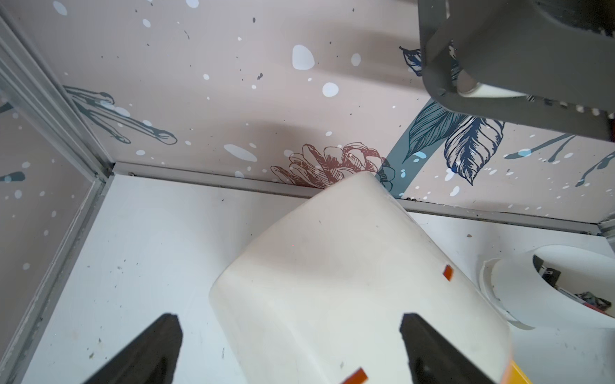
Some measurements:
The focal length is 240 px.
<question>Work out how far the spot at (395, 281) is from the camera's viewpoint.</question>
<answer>18 centimetres</answer>
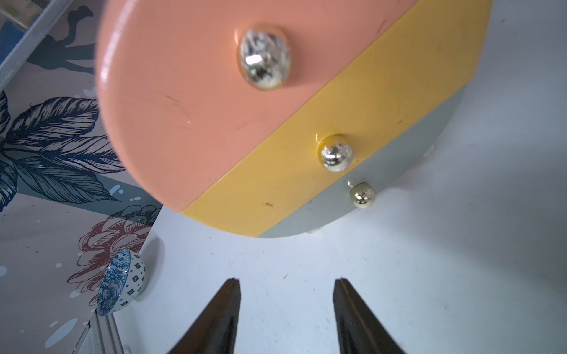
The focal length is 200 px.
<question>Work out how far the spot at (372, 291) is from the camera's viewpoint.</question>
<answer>21 centimetres</answer>
